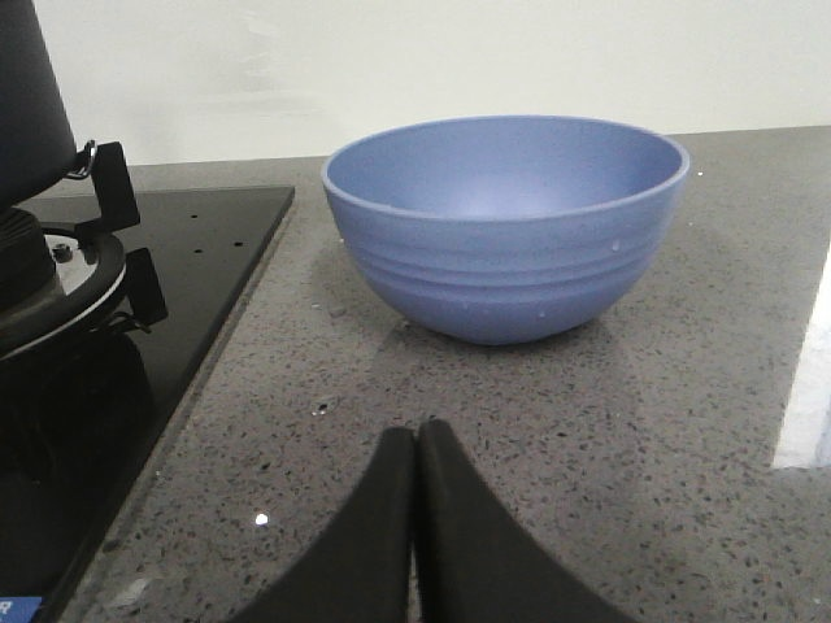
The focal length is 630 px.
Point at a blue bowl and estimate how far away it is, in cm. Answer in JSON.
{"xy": [507, 227], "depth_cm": 20.2}
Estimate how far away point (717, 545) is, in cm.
17.7
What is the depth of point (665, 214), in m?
0.23
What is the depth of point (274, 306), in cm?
31.8
